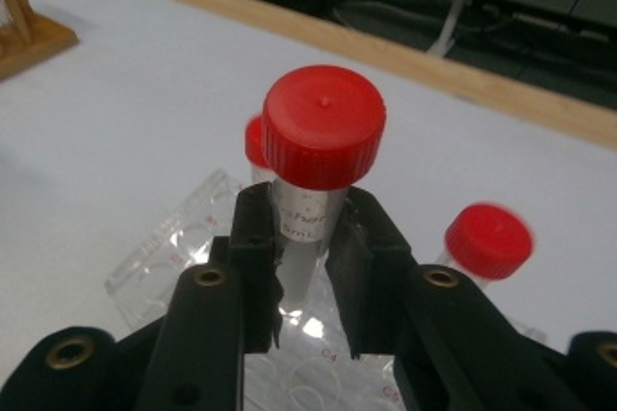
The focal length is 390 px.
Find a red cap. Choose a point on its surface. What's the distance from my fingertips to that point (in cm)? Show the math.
Where the fingertips would meet: at (294, 218), depth ≈ 11.2 cm
Red cap: at (324, 111), depth ≈ 5.4 cm
Ahead = object depth - fingertip depth = 5.4 - 11.2 = -5.8 cm
Right of the fingertips ≈ 0.0 cm
Down from the fingertips ≈ -1.8 cm
Total distance = sqrt(ahead^2 + right^2 + down^2) = sqrt((-5.8)^2 + 0.0^2 + (-1.8)^2) = 6.1 cm
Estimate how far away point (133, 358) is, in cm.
6.3
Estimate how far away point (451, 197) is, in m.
0.281
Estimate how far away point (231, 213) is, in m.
0.182
